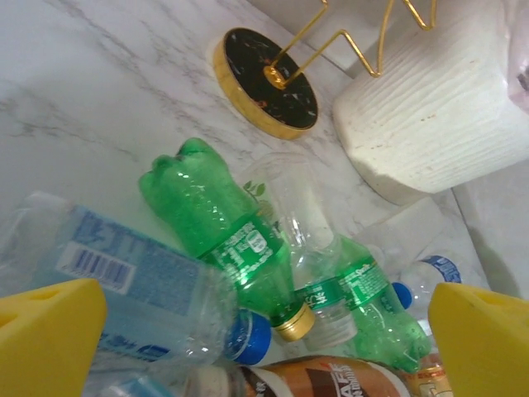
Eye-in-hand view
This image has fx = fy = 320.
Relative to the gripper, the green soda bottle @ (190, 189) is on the left.
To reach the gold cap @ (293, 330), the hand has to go right.
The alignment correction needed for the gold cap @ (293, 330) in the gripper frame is 19 mm to the right and 123 mm down.
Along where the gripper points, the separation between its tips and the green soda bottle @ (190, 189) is 124 mm.
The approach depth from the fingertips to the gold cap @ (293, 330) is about 85 mm.
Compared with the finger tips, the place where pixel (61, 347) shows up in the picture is lower.
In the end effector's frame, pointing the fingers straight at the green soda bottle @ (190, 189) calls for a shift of 53 mm to the left and 31 mm down.
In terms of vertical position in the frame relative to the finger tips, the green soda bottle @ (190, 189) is further up.
